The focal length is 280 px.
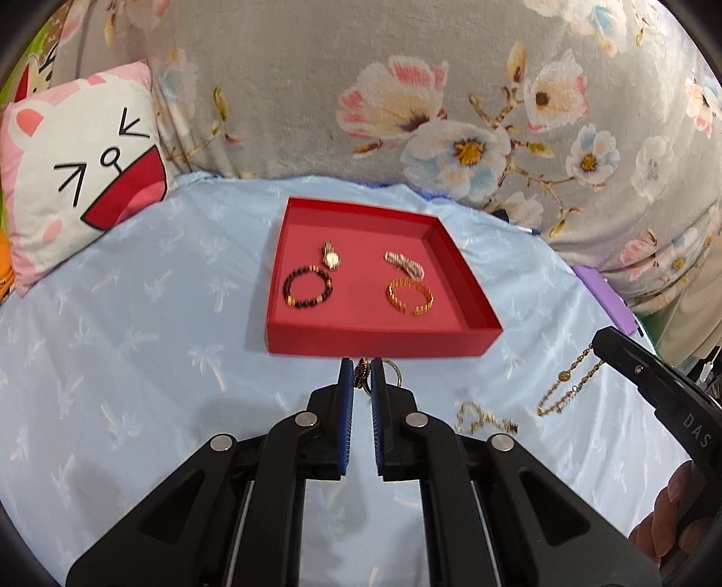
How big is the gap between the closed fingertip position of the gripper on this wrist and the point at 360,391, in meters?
0.12

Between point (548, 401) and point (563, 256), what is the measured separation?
50.2 centimetres

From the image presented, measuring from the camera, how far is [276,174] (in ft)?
1.66

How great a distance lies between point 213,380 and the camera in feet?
0.70

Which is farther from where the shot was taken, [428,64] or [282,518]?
[428,64]

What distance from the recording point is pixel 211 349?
9.22 inches

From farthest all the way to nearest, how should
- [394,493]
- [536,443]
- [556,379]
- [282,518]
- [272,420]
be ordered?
[556,379] > [536,443] > [272,420] > [394,493] > [282,518]

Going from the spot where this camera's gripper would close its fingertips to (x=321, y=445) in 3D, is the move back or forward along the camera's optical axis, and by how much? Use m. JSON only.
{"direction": "back", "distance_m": 0.059}

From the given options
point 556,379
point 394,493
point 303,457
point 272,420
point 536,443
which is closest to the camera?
point 303,457

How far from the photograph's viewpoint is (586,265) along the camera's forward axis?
0.60 m

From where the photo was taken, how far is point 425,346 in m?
0.27

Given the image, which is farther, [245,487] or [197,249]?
[197,249]

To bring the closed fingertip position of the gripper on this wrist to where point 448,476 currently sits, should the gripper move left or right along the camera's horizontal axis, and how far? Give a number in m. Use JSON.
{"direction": "right", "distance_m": 0.021}

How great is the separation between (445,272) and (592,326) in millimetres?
364

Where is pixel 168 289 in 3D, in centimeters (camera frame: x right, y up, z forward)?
(-22.7, 0.4, 27.0)

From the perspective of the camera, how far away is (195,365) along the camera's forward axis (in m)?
0.22

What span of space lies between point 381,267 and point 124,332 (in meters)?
0.34

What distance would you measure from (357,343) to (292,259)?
163mm

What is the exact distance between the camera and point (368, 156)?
1.605 ft

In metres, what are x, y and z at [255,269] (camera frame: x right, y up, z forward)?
(-0.133, 0.030, 0.329)

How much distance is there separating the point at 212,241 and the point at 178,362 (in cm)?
19.0

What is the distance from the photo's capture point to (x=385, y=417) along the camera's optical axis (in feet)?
0.26

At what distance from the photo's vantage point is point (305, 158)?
487mm

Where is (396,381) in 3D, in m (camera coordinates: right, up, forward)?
(0.034, -0.085, 0.257)

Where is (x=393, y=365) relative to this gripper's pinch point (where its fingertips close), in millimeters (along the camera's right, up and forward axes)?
(30, -33, 125)

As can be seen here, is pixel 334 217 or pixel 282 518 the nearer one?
pixel 282 518
